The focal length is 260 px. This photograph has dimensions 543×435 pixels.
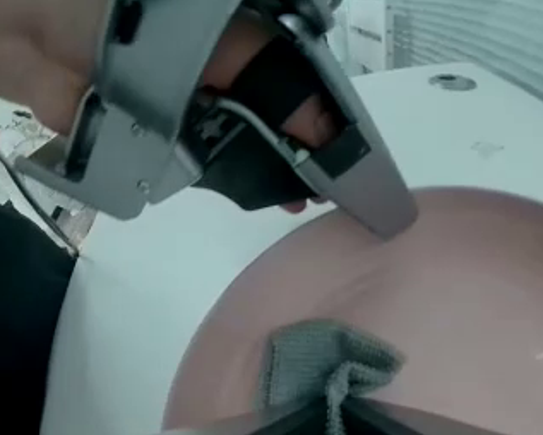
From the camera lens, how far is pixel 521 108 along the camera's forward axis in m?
0.205

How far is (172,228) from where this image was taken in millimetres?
250

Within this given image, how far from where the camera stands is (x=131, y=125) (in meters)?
0.086

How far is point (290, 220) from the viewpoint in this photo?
19.8cm

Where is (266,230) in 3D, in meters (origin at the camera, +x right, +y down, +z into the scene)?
(-0.004, 0.010, 0.200)

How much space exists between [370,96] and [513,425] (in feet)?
1.169

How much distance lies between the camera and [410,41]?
1.778 feet

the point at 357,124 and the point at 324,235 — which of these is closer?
the point at 357,124

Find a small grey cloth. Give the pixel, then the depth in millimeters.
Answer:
(317, 360), 101 millimeters

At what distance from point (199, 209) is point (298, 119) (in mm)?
182

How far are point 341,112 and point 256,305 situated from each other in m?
0.103

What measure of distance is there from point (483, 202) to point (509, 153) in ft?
0.402

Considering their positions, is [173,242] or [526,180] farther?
[173,242]

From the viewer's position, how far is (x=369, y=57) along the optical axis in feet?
2.407

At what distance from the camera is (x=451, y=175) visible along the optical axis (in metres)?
0.175

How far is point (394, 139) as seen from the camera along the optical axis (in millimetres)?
231

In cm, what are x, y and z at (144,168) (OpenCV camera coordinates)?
(-4.8, -1.9, 9.8)

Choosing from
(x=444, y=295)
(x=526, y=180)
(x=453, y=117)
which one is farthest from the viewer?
(x=453, y=117)
